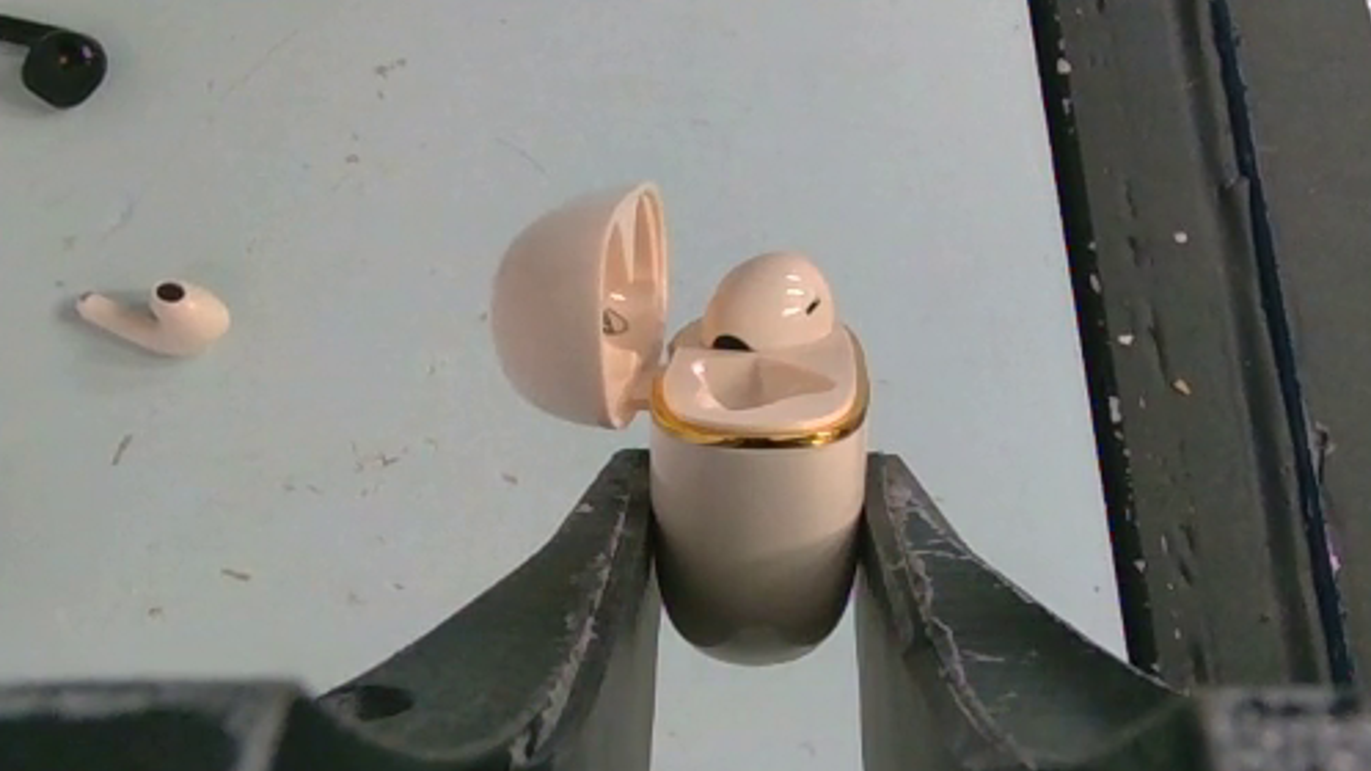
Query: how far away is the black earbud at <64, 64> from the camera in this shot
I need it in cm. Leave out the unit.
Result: 26.8
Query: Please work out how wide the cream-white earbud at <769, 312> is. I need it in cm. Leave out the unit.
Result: 1.3
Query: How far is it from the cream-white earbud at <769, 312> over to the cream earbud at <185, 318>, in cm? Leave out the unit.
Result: 18.8
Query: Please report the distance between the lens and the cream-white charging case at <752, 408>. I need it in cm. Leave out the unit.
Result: 11.6
